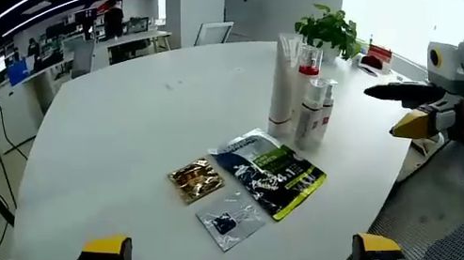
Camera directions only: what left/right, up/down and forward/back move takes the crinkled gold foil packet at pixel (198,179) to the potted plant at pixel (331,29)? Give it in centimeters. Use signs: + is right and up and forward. (+54.6, +65.9, +52.7)
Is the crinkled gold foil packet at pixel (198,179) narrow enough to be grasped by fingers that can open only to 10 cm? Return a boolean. true
